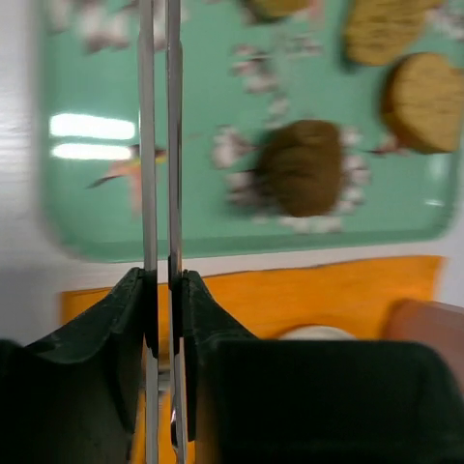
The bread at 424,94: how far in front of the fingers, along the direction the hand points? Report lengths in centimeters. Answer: 24.7 cm
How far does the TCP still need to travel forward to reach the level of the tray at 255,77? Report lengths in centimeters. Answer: 19.5 cm
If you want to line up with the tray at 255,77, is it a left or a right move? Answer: Right
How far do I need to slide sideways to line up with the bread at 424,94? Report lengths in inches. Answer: Right: 9.3 in
